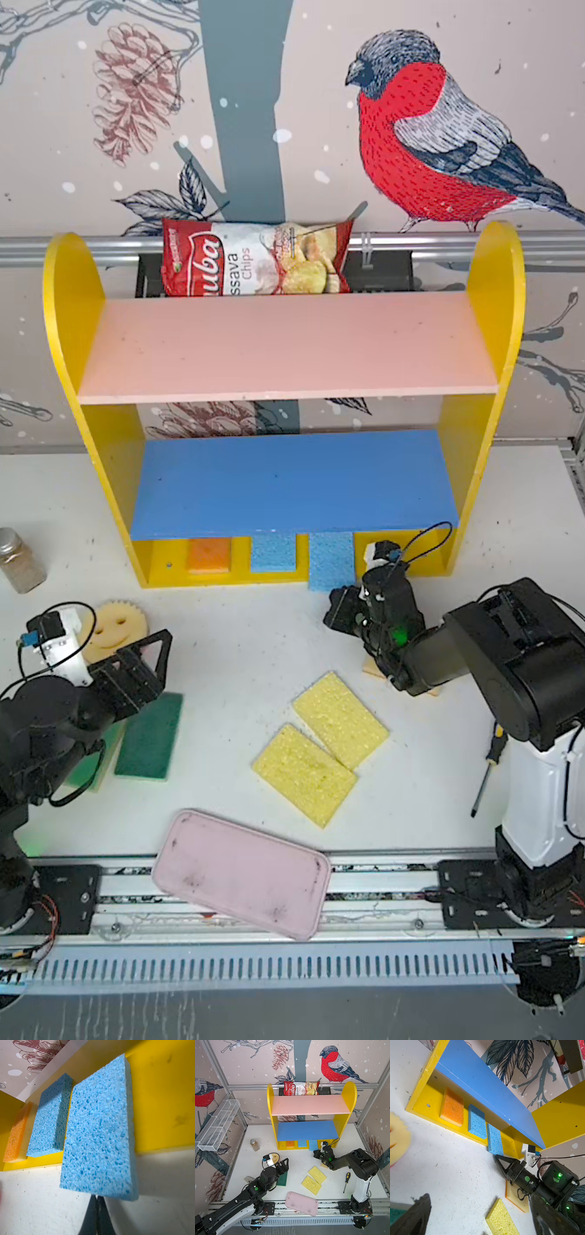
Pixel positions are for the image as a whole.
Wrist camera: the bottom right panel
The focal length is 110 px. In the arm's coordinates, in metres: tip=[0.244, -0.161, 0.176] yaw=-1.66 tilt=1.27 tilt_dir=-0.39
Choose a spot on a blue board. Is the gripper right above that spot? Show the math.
Blue board: at (485, 1082)
Spot straight below the gripper: (410, 1215)
Gap right in the image ≈ 0.042 m
Gap up in the image ≈ 0.272 m
Image right, in the arm's axes = (cos(yaw), sin(yaw)) = (cos(-1.66), sin(-1.66)) = (-0.089, -0.996)
Image up, in the arm's axes = (-sin(yaw), cos(yaw)) = (0.996, -0.089)
Move = gap right × image right + gap up × image up = 0.042 × (-0.089, -0.996) + 0.272 × (0.996, -0.089) = (0.267, -0.066) m
Target = tip + move = (0.244, -0.161) + (0.267, -0.066) = (0.511, -0.227) m
Distance to move = √(0.267² + (-0.066)²) = 0.275 m
Lined up (within 0.02 m)? 0.275 ≥ 0.02, so no
